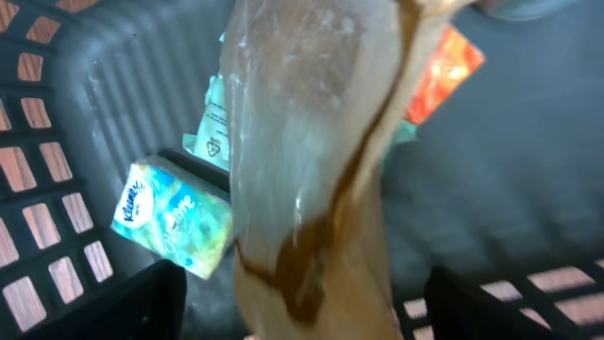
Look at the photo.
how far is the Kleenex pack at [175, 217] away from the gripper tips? 12.1 cm in a straight line.
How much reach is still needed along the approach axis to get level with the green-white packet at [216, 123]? Close to 10.3 cm.
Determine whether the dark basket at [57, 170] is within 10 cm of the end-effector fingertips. Nope
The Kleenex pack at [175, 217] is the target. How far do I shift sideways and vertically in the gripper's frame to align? Move the gripper 7.8 cm left and 3.6 cm down.
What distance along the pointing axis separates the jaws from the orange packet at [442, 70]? Looks like 9.3 cm.
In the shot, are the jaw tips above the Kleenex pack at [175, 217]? Nope.
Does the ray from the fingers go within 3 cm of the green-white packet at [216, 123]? Nope
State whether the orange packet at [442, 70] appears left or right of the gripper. Right!
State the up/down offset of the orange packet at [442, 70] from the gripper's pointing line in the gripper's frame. About 5.0 cm up.
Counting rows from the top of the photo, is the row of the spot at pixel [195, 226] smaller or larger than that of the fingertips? The row number is smaller for the spot at pixel [195, 226].
